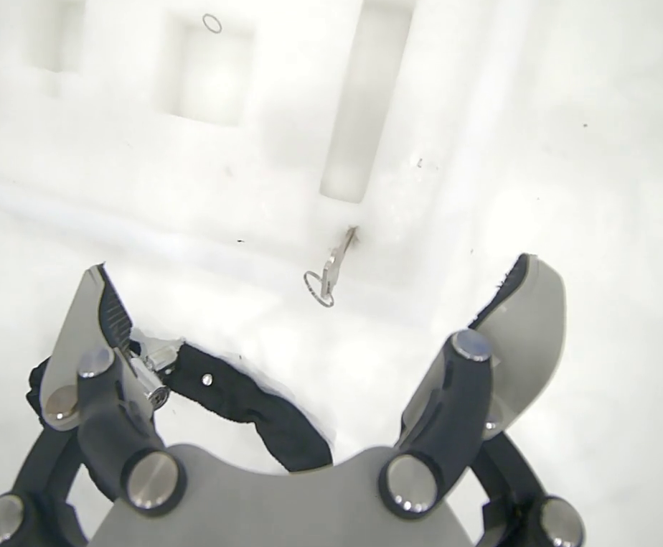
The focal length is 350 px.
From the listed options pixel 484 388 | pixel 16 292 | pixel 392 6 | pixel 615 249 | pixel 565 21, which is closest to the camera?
pixel 484 388

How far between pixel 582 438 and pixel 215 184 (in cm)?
28.6

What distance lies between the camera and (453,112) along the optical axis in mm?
164

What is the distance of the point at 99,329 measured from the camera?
0.091 metres

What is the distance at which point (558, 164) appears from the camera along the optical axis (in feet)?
0.639

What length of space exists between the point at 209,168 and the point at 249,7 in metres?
0.084

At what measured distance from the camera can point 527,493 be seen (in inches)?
3.26

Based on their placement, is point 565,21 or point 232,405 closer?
point 565,21

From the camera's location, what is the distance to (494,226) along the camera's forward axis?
0.208 metres

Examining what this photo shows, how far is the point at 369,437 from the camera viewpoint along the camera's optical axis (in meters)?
0.257

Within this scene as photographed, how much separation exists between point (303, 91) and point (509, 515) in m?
0.178

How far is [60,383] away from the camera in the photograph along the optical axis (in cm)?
8.0

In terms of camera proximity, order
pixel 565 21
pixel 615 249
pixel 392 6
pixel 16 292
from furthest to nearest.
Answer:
pixel 16 292 → pixel 615 249 → pixel 565 21 → pixel 392 6

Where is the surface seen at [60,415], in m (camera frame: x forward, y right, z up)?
(0.075, -0.064, -0.034)

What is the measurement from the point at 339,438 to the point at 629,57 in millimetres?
293

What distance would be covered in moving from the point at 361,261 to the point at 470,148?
0.263 feet

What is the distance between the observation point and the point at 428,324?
0.229 meters

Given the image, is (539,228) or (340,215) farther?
(539,228)

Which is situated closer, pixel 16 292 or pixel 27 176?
pixel 27 176

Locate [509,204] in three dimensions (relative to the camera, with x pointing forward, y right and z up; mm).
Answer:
(203, 101, 39)

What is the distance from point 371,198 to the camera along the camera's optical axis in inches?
6.99

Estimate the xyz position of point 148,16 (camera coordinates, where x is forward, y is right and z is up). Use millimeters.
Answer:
(161, -99, 138)

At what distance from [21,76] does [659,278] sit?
40.0 cm
